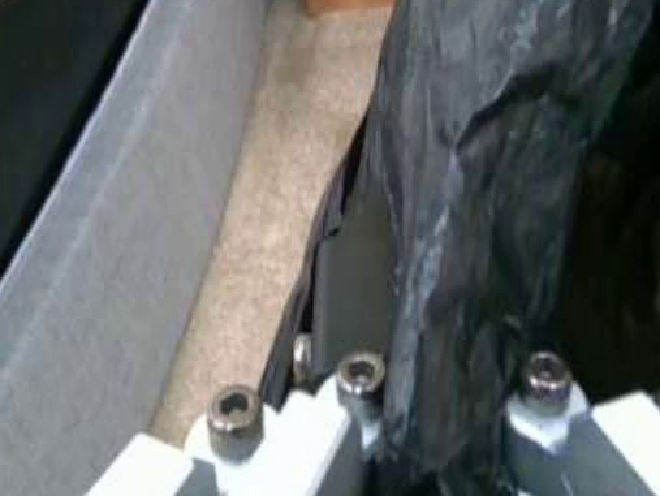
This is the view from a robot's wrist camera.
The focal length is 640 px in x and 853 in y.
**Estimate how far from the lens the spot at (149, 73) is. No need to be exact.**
25 in or so.

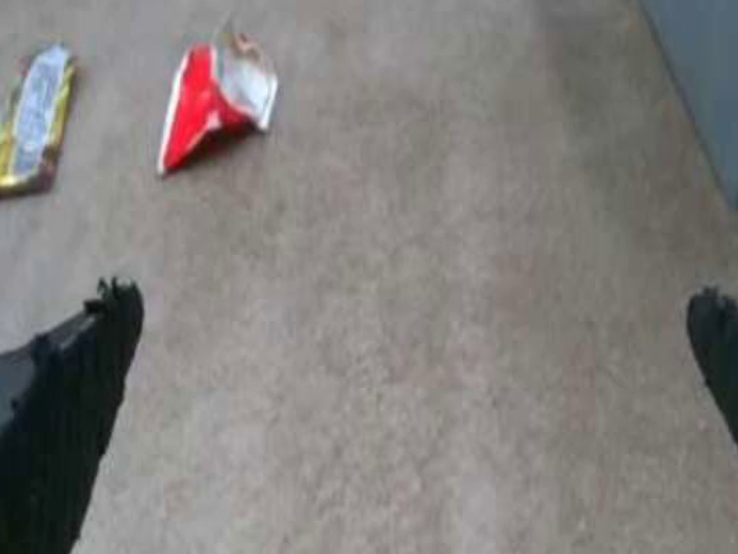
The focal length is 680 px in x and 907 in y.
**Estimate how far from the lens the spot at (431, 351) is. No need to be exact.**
19 in or so.

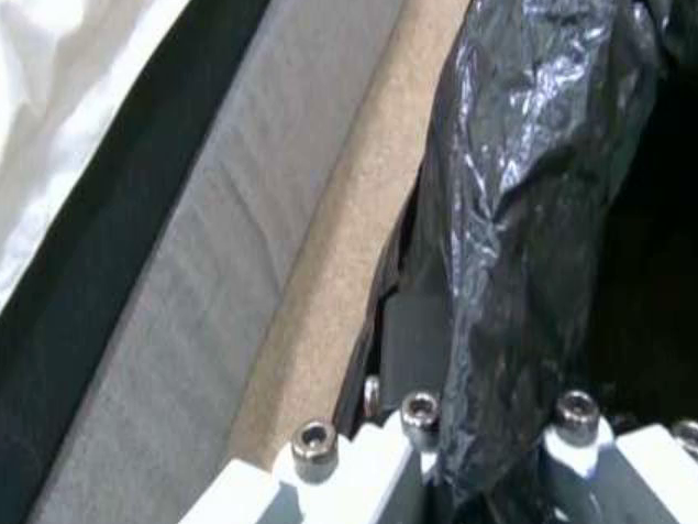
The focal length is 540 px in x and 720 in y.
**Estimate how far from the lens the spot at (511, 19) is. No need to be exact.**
4 in or so.

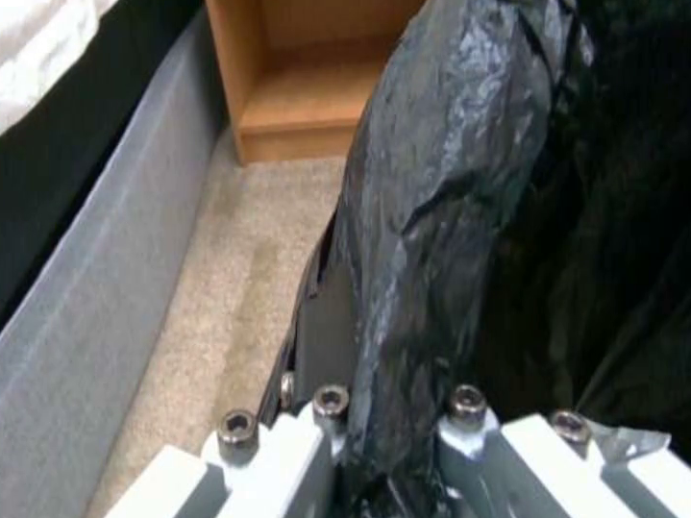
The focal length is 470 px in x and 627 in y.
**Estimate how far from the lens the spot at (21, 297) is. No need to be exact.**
20 in or so.

